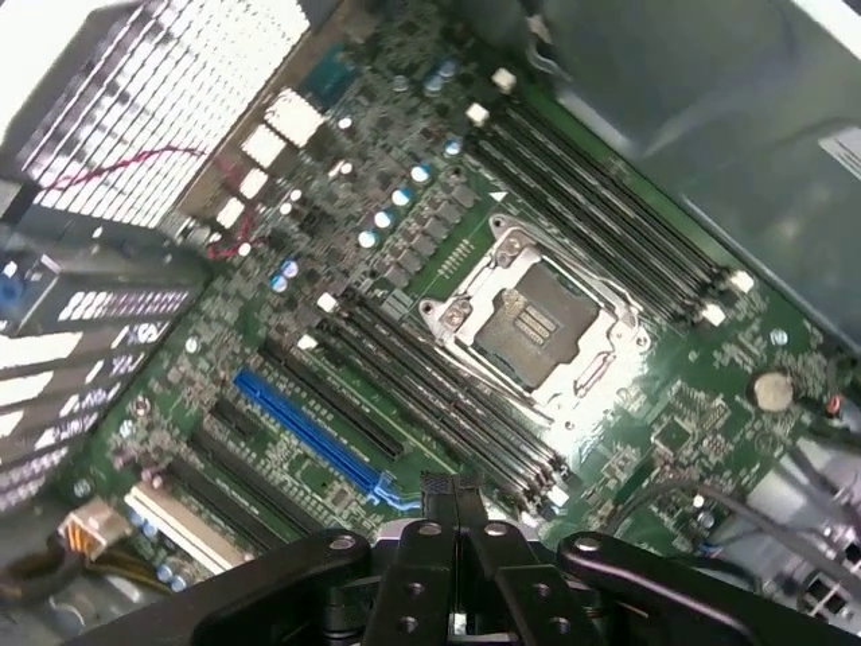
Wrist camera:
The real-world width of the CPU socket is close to 97 millimetres.
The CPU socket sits 269 millimetres from the camera.
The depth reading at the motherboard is 270 millimetres.
